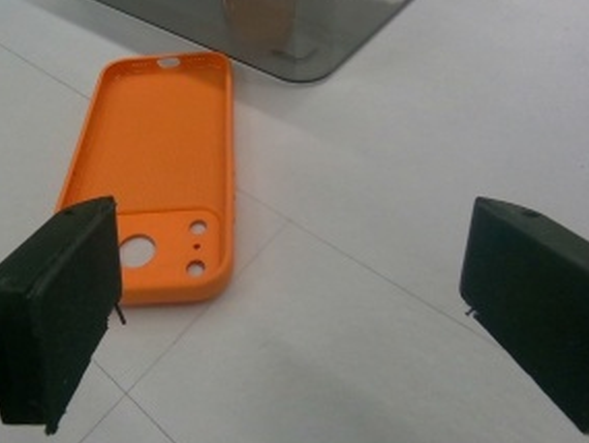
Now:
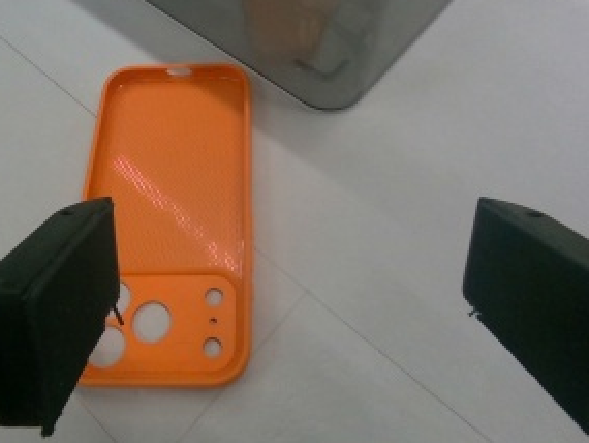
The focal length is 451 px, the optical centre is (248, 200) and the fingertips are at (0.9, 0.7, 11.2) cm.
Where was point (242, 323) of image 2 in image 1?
[225, 248]
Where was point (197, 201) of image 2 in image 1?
[183, 157]
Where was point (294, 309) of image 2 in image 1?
[277, 235]
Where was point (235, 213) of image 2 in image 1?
[219, 163]
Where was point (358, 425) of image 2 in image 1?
[347, 332]
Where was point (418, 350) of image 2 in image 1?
[402, 264]
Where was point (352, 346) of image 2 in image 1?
[336, 263]
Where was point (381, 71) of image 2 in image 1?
[347, 52]
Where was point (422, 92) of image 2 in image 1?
[387, 68]
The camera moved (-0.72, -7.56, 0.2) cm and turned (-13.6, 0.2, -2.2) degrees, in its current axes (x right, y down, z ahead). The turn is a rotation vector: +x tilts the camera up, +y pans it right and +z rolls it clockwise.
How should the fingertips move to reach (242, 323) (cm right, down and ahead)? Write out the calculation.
In image 1: (225, 248)
Lens distortion: small
Without the rotation = (225, 248) rotated by (13.6, -0.2, 2.2) degrees = (224, 139)
Disparity in y = 139 − 323 = -184 px
Pixels from centre = 139 − 200 = -61 px
Depth = (focal length × move down − pixels from centre × move ahead) ÷ disparity = (451 × (-7.56) − (-61) × 0.2) ÷ (-184) = (-3409.56 − (-12.2)) ÷ (-184) = -3397.36 ÷ (-184) = 18.5 cm
Right of the camera = (x − centre x) × depth ÷ focal length = (242 − 248) × 18.5 ÷ 451 = -0.2 cm
Down from the camera = (y − centre y) × depth ÷ focal length = (323 − 200) × 18.5 ÷ 451 = 5.0 cm
Offset = (right, down, depth) − fingertips = (-0.2, 5.0, 18.5) − (0.9, 0.7, 11.2) = (-1.1, 4.3, 7.3) cm
Would closing now pinch that exact spot? no
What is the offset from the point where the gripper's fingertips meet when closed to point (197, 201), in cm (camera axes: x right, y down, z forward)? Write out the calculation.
In image 1: (183, 157)
Lens distortion: small
Without the rotation = (183, 157) rotated by (13.6, -0.2, 2.2) degrees = (182, 42)
Disparity in y = 42 − 201 = -159 px
Pixels from centre = 42 − 200 = -158 px
Depth = (focal length × move down − pixels from centre × move ahead) ÷ disparity = (451 × (-7.56) − (-158) × 0.2) ÷ (-159) = (-3409.56 − (-31.6)) ÷ (-159) = -3377.96 ÷ (-159) = 21.2 cm
Right of the camera = (x − centre x) × depth ÷ focal length = (197 − 248) × 21.2 ÷ 451 = -2.4 cm
Down from the camera = (y − centre y) × depth ÷ focal length = (201 − 200) × 21.2 ÷ 451 = 0.0 cm
Offset = (right, down, depth) − fingertips = (-2.4, 0.0, 21.2) − (0.9, 0.7, 11.2) = (-3.3, -0.7, 10.0) cm
Would closing now pinch that exact spot? no
